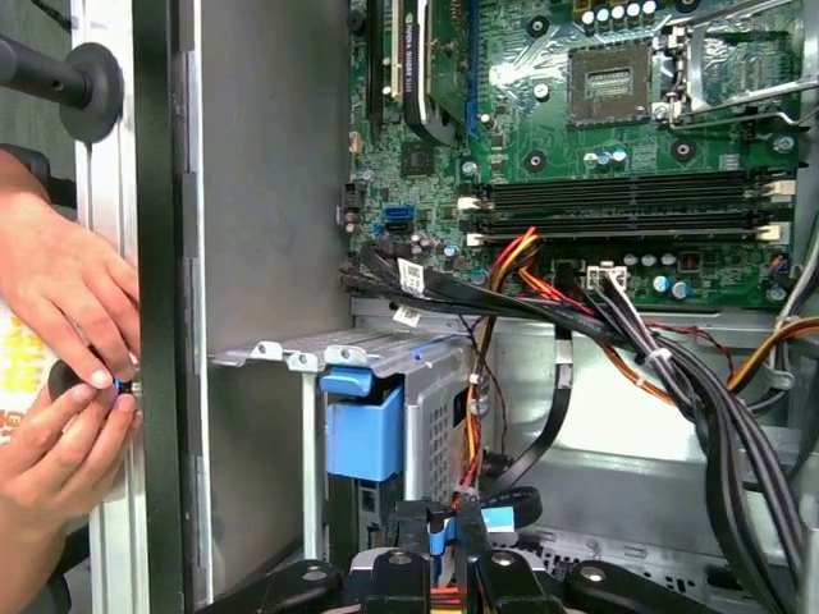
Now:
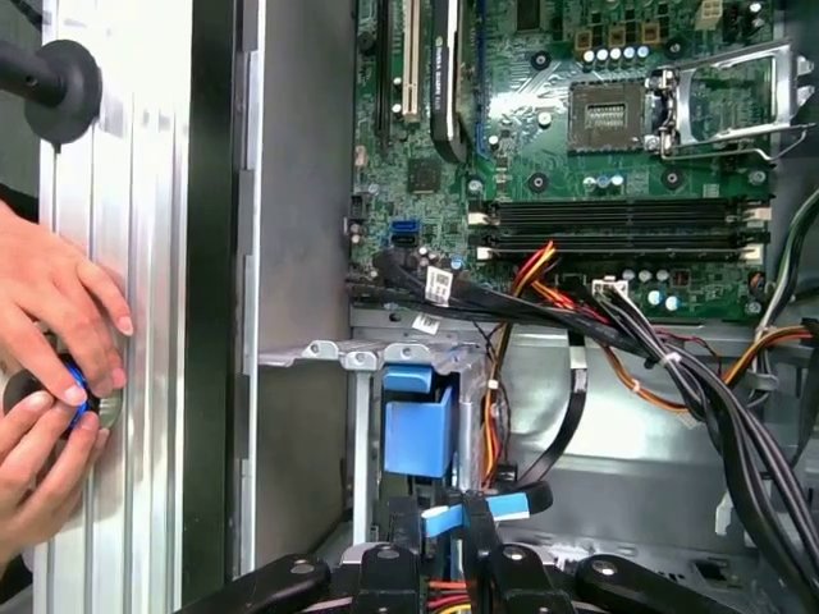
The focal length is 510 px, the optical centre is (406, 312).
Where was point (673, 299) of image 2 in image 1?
[682, 286]
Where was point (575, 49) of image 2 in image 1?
[573, 11]
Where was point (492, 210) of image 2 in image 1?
[483, 193]
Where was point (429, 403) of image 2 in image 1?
[370, 406]
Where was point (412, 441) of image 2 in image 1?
[353, 445]
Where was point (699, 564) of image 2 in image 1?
[711, 571]
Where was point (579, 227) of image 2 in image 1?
[578, 208]
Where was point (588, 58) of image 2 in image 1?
[587, 20]
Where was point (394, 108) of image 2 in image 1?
[384, 89]
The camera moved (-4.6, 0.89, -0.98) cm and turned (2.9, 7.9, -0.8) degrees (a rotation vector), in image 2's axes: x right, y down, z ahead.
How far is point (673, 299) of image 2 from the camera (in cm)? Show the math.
In image 1: (682, 286)
Lens distortion: small
With the camera's turn undone = (682, 286) rotated by (-2.9, -7.9, 0.8) degrees = (597, 316)
Parallax in x = 597 - 673 = -76 px
Pixels from centre = 597 - 406 = 191 px
Depth = (focal length · move right - pixels from centre · move ahead) / parallax = (510 · (-4.6) - 191 · (-0.98)) / (-76) = (-2346 - (-187.18)) / (-76) = -2158.82 / (-76) = 28.4 cm
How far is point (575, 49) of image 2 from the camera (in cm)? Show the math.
In image 1: (573, 11)
Lens distortion: small
With the camera's turn undone = (573, 11) rotated by (-2.9, -7.9, 0.8) degrees = (498, 56)
Parallax in x = 498 - 575 = -77 px
Pixels from centre = 498 - 406 = 92 px
Depth = (focal length · move right - pixels from centre · move ahead) / parallax = (510 · (-4.6) - 92 · (-0.98)) / (-77) = (-2346 - (-90.16)) / (-77) = -2255.84 / (-77) = 29.3 cm
